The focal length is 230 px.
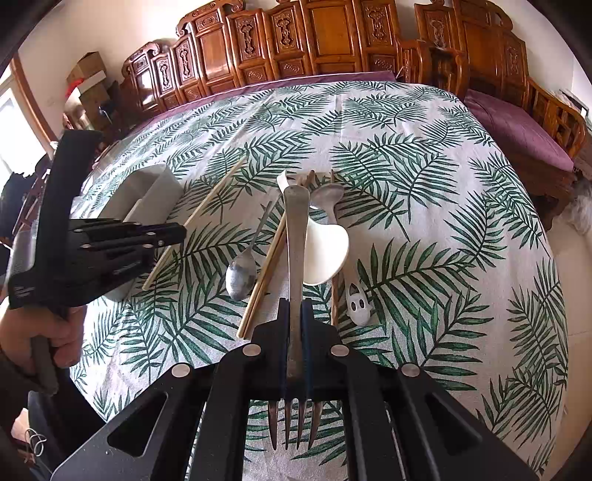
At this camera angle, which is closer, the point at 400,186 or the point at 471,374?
the point at 471,374

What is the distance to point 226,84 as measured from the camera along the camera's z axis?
1.08 meters

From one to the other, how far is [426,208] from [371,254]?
87 millimetres

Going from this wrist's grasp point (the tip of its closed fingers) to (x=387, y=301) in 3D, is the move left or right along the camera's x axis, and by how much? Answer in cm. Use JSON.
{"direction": "right", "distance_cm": 7.5}

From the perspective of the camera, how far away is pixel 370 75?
2.633 feet

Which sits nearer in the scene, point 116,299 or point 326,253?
point 326,253

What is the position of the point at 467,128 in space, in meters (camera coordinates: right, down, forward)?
(0.325, -0.229, 0.292)

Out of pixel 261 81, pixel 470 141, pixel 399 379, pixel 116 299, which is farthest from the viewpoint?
pixel 261 81

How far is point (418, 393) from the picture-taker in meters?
0.05

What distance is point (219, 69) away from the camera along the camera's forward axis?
101.1 cm

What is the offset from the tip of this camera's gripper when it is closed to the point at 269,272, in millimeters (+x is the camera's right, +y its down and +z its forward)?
(-24, -16, 79)

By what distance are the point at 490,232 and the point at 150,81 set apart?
2050 millimetres

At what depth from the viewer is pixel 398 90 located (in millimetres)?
415

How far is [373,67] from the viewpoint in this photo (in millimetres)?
830

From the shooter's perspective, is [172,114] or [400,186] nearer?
[400,186]

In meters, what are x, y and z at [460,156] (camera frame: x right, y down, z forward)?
(0.245, -0.138, 0.250)

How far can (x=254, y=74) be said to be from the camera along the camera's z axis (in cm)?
101.3

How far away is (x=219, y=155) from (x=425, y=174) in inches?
12.70

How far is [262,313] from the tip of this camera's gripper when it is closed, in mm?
68

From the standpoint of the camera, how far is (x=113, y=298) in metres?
0.22

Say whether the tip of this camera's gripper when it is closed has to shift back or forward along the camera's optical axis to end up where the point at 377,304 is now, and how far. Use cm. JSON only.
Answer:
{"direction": "forward", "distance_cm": 4.4}

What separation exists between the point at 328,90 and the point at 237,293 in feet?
1.69

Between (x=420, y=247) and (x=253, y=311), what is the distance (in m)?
0.16

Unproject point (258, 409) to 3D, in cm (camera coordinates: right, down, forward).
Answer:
(-2.8, 12.2, 14.3)

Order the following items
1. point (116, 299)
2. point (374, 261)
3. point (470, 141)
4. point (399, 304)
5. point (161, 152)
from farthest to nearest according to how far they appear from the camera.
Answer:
point (161, 152) → point (470, 141) → point (116, 299) → point (374, 261) → point (399, 304)

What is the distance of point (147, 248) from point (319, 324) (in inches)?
5.06

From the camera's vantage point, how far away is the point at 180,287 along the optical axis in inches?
8.70
